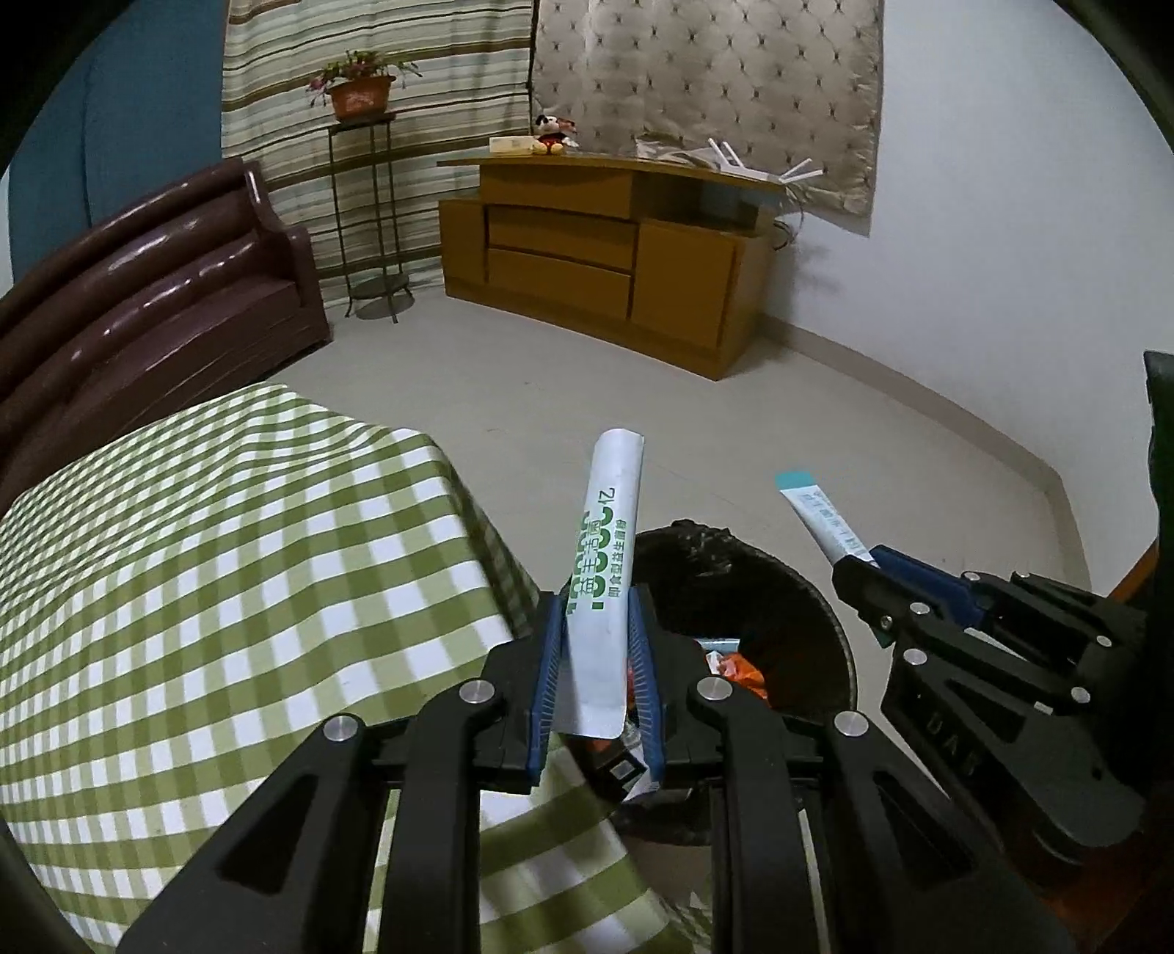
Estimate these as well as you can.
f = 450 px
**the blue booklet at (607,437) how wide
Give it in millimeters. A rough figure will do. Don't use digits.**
Not in view.

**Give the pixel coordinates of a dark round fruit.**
Not visible.

**Set the gripper width for the white sachet at (606,580): how wide is it, in millimeters? A rough figure will do. Don't use digits.**
Seventeen millimetres.

